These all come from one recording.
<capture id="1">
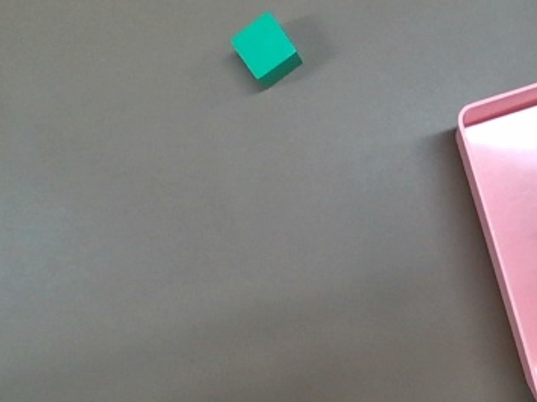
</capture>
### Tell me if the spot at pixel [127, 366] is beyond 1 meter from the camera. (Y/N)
N

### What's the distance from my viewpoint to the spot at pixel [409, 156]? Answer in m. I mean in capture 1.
0.622 meters

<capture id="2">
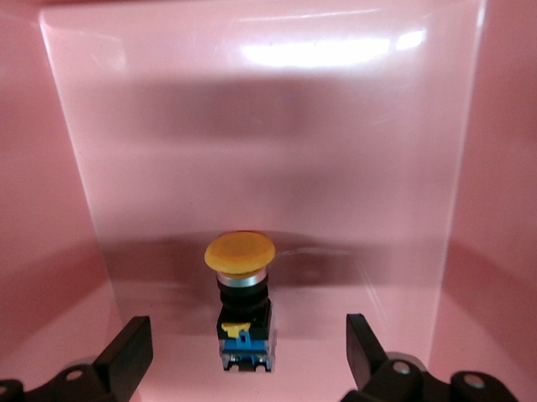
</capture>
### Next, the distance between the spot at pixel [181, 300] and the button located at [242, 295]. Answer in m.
0.067 meters

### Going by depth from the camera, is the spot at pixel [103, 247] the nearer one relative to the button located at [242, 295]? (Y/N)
N

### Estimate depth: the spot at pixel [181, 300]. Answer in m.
0.226 meters

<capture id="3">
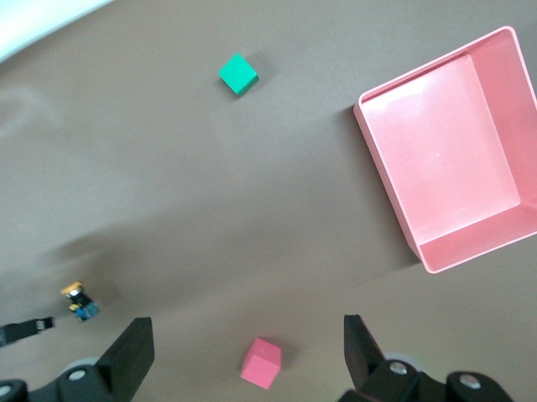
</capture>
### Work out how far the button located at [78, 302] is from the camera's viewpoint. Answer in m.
0.663 meters

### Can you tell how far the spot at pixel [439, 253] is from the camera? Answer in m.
0.583 meters

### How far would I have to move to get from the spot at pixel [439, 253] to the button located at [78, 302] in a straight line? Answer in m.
0.714 meters

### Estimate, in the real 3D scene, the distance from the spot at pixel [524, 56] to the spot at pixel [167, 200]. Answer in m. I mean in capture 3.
0.698 meters

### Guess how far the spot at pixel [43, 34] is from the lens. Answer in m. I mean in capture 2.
0.170 meters

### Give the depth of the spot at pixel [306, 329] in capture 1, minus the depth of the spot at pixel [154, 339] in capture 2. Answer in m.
0.404 meters

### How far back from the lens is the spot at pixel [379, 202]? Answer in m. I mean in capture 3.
0.625 meters

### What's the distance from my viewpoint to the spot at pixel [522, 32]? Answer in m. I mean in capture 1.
0.598 meters

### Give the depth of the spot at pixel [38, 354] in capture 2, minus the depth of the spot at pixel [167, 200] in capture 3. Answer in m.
-0.476 meters

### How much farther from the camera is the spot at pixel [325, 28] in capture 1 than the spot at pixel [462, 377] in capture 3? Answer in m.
0.540 meters

